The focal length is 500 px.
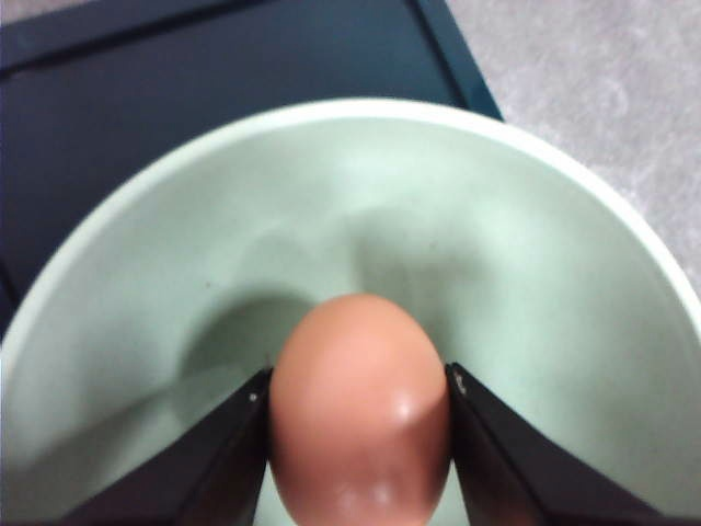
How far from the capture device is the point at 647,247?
0.340 feet

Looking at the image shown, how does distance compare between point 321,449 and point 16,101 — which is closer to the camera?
point 321,449

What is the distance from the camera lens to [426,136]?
0.341 feet

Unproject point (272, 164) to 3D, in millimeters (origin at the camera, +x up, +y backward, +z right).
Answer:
(20, -102, -19)

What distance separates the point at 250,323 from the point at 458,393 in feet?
0.200

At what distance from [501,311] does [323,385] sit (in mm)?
59

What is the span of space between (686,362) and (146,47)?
6.40 inches

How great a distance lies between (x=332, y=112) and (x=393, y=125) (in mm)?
13

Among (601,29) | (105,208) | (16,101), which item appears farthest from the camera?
(601,29)

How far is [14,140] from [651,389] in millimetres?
172

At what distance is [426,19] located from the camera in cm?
16.6

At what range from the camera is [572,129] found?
0.587ft

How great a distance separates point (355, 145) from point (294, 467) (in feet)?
0.217

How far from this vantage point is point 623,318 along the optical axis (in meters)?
0.111

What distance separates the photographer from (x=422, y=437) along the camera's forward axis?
0.098m

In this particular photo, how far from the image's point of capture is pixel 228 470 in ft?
0.286

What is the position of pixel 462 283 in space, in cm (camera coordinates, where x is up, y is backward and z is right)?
(-0.6, -13.9, 2.7)

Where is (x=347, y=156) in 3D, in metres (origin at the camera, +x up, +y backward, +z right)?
(0.023, -0.107, -0.004)

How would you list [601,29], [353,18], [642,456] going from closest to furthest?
[642,456] < [353,18] < [601,29]

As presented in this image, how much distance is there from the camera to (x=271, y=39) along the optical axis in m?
0.157

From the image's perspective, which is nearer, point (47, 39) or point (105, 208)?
point (105, 208)

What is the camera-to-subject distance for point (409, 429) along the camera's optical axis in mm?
97

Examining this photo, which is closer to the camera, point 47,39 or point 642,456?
point 642,456
